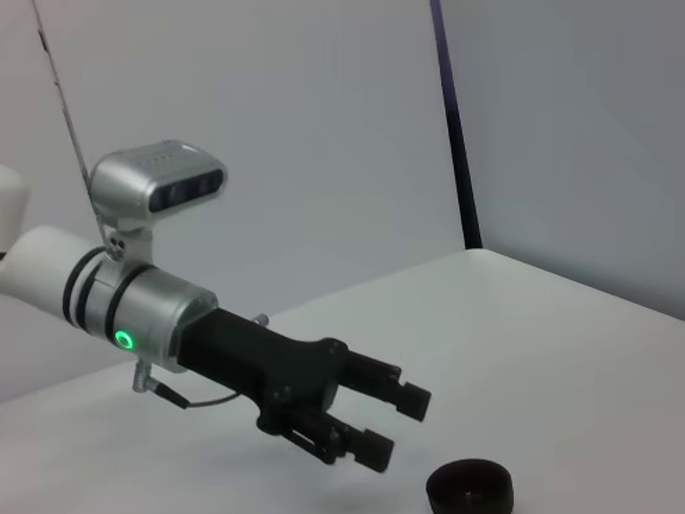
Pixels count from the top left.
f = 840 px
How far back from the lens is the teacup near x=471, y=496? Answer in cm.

The depth of the teacup near x=471, y=496 is 51.3 centimetres.

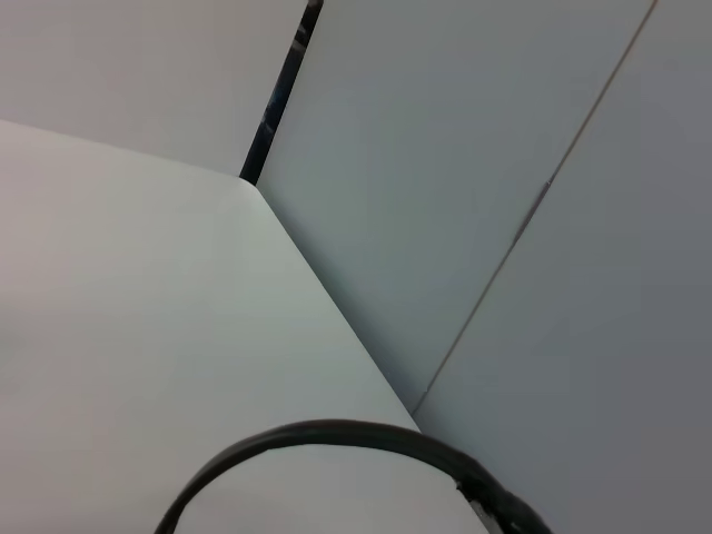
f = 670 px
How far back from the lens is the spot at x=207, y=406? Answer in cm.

The depth of the spot at x=207, y=406 is 42.7 centimetres.

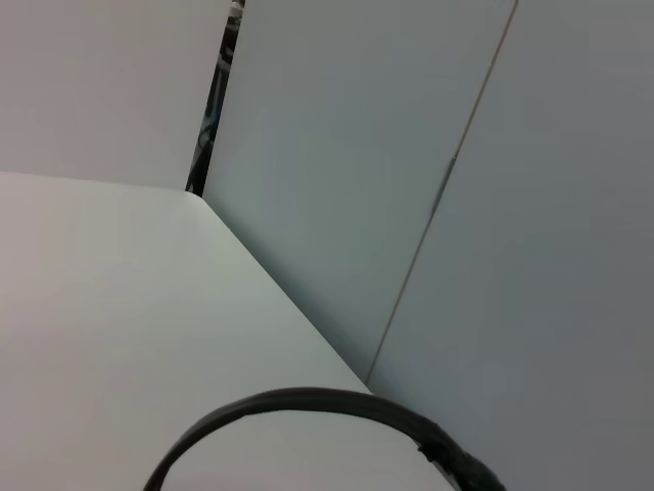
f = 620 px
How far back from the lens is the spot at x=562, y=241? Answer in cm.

The depth of the spot at x=562, y=241 is 39.2 centimetres.

